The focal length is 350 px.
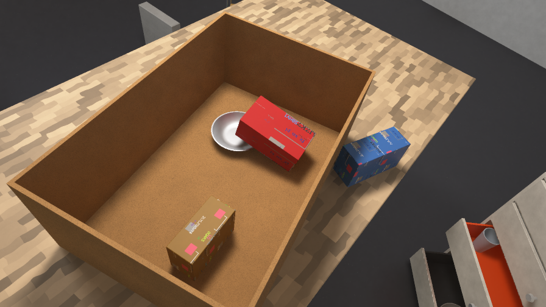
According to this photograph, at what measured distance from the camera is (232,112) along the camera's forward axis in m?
0.921

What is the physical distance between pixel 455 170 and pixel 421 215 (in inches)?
18.32

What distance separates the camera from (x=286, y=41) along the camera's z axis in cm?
83.6

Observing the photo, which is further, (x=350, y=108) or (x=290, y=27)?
(x=290, y=27)

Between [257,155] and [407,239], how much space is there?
4.311 feet

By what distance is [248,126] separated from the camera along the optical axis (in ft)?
2.619

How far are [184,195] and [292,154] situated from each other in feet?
0.853

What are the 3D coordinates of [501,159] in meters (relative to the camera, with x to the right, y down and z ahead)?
(1.515, 0.042, 2.312)

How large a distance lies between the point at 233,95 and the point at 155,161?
300mm

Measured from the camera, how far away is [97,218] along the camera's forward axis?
0.720 m

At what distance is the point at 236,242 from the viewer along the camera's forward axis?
28.60 inches

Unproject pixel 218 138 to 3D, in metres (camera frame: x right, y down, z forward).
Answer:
(-0.137, -0.038, 0.878)

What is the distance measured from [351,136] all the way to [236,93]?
0.349 meters

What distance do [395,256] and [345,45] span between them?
1124 mm

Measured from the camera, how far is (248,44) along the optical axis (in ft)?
2.940

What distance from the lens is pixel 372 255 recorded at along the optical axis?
1.772 m

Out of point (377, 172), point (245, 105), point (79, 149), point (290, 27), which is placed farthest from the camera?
point (290, 27)

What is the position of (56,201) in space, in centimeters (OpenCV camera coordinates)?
(-37.8, 8.3, 60.9)

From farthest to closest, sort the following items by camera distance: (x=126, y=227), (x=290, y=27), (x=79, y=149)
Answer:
(x=290, y=27)
(x=126, y=227)
(x=79, y=149)

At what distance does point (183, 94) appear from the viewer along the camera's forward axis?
847 mm

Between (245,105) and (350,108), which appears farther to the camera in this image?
(245,105)

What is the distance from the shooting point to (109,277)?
0.655 metres

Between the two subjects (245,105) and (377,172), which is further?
(245,105)
